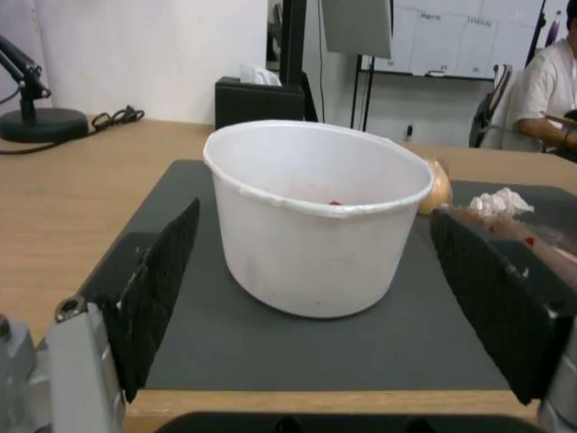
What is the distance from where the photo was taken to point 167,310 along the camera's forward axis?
0.103m

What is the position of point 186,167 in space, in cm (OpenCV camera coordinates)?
(-18.5, -6.7, 54.0)

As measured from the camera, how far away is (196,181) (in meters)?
0.495

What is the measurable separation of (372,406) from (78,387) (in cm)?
20.4

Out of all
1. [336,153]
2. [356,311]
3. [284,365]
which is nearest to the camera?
[284,365]

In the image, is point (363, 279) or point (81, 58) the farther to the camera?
point (81, 58)

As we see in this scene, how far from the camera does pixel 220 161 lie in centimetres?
34.1

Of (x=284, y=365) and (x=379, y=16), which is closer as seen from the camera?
(x=284, y=365)

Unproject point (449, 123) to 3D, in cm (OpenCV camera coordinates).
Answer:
(165.5, -71.9, 305.7)

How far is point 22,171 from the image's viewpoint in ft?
1.561

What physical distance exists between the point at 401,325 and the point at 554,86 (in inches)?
80.14

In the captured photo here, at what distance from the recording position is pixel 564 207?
1.745 ft

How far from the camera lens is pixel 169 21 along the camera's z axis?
2.398 feet

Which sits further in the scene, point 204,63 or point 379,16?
point 379,16

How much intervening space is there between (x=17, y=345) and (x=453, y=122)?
3.545 metres

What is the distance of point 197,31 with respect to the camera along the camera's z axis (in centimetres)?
74.2

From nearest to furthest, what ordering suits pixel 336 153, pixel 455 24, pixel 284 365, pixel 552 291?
1. pixel 552 291
2. pixel 284 365
3. pixel 336 153
4. pixel 455 24

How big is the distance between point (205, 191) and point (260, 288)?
9.07 inches

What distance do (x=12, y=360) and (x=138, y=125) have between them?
29.59 inches

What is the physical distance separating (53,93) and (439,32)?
114.60 inches

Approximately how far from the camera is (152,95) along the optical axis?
77.8 cm

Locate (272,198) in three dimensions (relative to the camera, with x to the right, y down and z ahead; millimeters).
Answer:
(-12, -10, 224)

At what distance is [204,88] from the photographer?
781 mm
